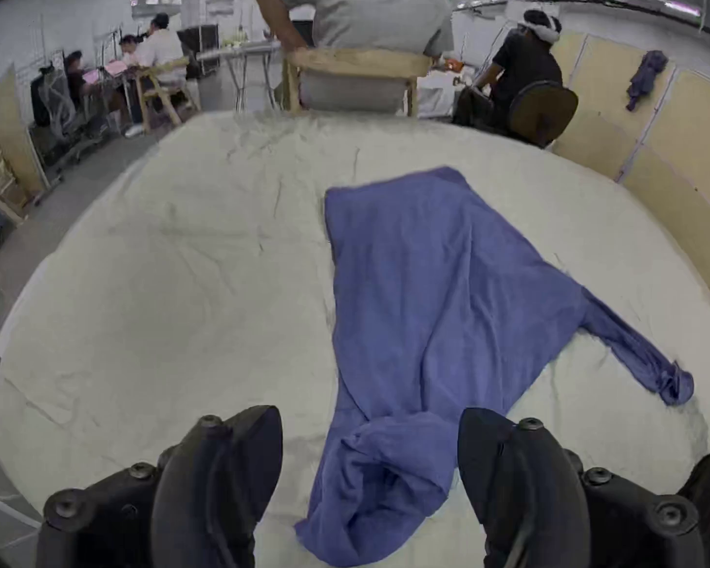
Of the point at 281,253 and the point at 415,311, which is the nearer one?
the point at 415,311

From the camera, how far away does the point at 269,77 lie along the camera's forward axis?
1.32m

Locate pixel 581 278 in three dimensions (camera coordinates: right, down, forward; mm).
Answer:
(412, -11, 394)

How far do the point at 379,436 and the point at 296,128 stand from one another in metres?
0.77

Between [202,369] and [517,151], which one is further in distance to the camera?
[517,151]

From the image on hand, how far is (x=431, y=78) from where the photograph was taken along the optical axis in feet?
5.27

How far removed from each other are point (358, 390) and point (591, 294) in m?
0.41

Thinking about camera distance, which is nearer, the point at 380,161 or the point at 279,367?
the point at 279,367

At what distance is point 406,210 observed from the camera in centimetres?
46.1

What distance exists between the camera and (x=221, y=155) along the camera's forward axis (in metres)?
0.57

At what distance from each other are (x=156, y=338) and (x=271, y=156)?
1.504ft

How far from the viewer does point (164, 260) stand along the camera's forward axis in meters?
0.35

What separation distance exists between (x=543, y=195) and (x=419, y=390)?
61.4cm

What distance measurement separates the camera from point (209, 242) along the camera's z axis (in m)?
0.38

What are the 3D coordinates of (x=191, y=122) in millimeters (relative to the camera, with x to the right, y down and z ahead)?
(-575, -557, 753)

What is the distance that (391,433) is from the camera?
23.7 centimetres

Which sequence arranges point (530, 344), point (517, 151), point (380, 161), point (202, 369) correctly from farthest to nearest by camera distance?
1. point (517, 151)
2. point (380, 161)
3. point (530, 344)
4. point (202, 369)

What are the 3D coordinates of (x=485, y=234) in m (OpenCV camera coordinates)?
(0.225, -0.086, 0.439)

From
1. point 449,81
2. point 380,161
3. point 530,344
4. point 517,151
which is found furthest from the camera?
point 449,81

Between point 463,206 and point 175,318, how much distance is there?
50.8 centimetres

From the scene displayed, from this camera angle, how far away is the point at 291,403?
0.25m

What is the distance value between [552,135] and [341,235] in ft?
5.17

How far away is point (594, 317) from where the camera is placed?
1.061 ft
